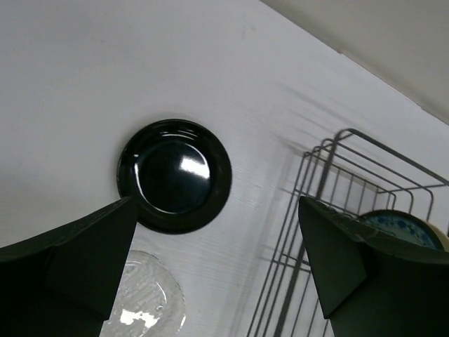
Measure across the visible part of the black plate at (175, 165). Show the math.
Actual span ≈ 14.8 cm
Edges: (143, 129), (207, 222)
Span in pixels = √((207 - 143)² + (222 - 129)²) = 113 px
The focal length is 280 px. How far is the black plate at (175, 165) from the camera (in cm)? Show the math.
Distance from the camera = focal length · actual span / span in pixels = 280 · 14.8 / 113 = 36.7 cm
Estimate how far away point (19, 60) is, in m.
0.31
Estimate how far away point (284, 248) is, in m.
0.43
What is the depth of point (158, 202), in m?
0.36
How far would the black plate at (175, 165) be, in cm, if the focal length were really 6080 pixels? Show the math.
Distance from the camera = focal length · actual span / span in pixels = 6080 · 14.8 / 113 = 796.3 cm
